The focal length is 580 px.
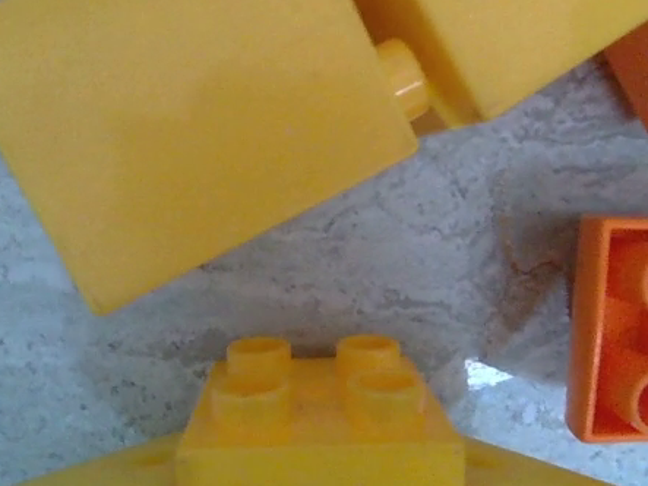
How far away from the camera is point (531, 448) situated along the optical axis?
10.0 centimetres

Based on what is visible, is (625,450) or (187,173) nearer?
(187,173)

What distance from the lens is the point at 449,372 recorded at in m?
0.097

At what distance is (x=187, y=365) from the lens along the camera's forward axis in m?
0.091

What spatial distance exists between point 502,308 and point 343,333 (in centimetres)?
2.7

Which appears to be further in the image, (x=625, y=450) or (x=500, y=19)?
(x=625, y=450)

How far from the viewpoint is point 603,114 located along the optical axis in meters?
0.095

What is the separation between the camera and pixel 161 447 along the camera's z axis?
0.267ft

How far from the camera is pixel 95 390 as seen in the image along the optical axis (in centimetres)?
9.0

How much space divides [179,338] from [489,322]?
51 mm

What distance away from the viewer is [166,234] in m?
0.058

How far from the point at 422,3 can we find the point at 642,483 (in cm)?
9.4

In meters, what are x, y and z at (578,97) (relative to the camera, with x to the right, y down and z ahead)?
(0.041, -0.024, 0.094)

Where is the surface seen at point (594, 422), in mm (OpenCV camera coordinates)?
(39, 26, 83)

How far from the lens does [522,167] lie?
0.094m

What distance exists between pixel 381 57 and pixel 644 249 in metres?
0.045

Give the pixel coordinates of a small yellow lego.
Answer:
[322, 407]

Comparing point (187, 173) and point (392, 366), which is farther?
point (392, 366)
